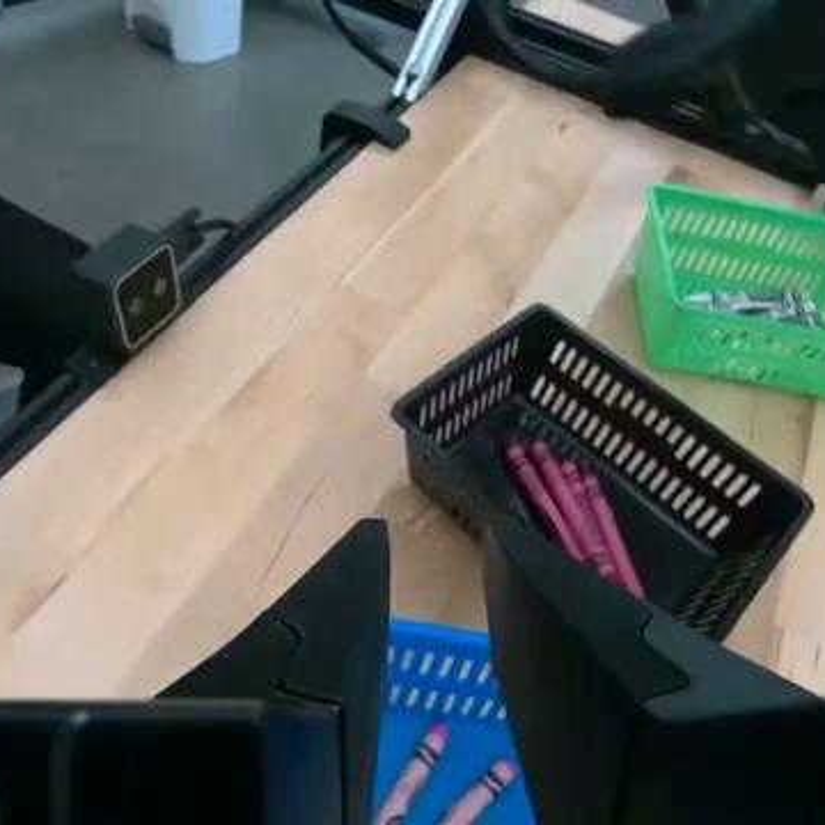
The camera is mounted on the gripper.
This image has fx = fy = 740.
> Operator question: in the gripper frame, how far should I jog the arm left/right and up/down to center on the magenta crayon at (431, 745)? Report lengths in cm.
Right by 0.9 cm, down by 15.4 cm.
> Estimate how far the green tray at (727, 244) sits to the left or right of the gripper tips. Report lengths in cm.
Right by 21.4 cm.
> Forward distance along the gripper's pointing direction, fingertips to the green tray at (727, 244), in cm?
Approximately 38.9 cm.
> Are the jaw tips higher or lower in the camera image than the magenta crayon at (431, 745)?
Higher.
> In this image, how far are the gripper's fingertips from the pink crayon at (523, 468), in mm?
Approximately 261 mm.
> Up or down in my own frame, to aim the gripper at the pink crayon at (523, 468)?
Down.
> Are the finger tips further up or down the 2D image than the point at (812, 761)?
Up.
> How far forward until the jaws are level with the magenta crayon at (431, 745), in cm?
Approximately 11.8 cm.
